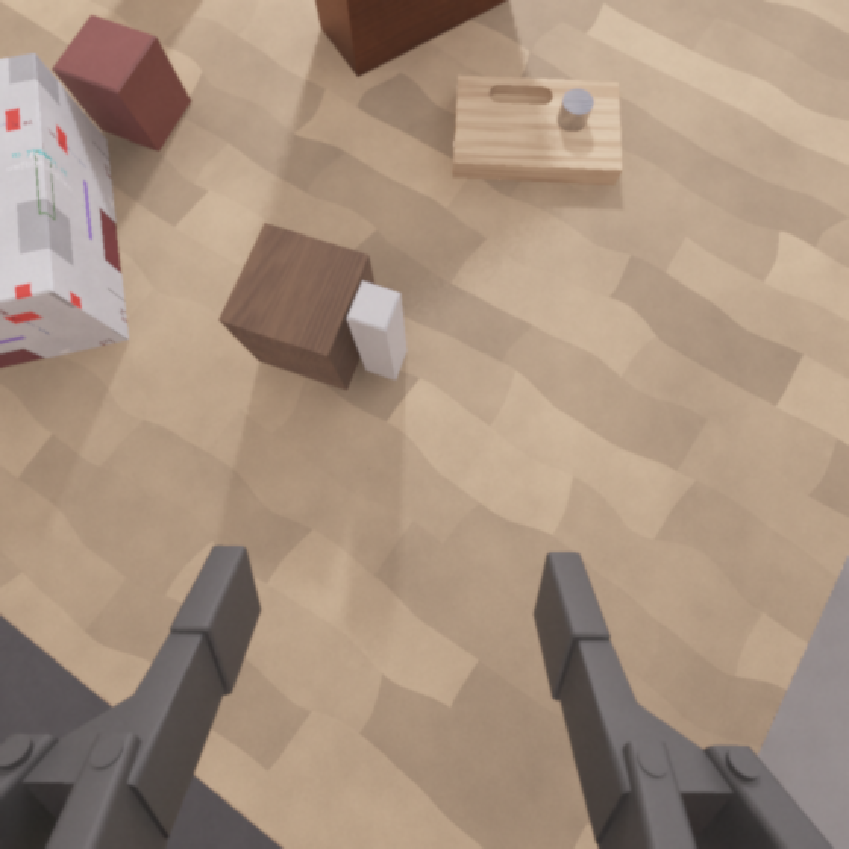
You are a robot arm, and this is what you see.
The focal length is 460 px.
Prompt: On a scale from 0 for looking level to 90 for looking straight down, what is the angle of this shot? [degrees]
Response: 77°

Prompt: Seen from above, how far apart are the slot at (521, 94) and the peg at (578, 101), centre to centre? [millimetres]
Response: 34 mm

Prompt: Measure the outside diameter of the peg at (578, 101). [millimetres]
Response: 17 mm

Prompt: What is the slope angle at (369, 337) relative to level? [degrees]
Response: 90°

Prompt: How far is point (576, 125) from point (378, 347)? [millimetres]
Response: 180 mm

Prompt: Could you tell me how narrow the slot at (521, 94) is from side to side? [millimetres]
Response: 13 mm

